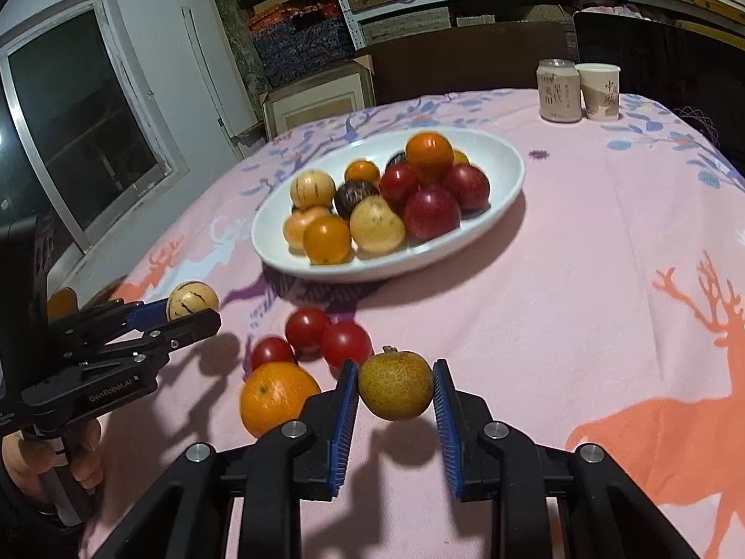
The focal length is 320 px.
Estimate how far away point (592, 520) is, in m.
0.044
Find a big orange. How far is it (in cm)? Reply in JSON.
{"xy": [273, 395], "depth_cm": 14.4}
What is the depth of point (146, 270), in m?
0.369
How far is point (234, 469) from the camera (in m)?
0.065
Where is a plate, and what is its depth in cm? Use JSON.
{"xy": [497, 158], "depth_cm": 28.4}
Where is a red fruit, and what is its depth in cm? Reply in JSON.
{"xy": [433, 213], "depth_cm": 21.4}
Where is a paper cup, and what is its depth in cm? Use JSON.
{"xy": [599, 78], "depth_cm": 31.3}
